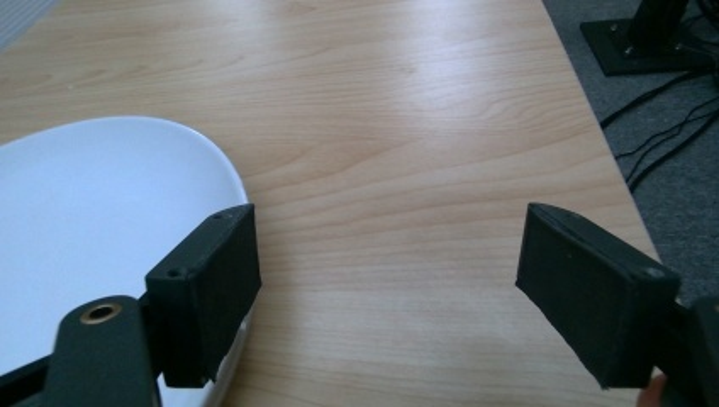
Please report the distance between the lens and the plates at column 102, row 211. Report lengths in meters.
I'd estimate 0.189 meters.

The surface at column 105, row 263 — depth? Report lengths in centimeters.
I'd estimate 17.4 centimeters.

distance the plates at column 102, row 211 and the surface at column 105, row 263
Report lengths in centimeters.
Just about 3.1 centimeters.

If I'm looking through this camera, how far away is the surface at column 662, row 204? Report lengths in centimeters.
Roughly 93.5 centimeters from the viewpoint.

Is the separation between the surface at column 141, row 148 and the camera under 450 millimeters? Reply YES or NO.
YES

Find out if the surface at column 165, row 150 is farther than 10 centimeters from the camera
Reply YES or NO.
YES

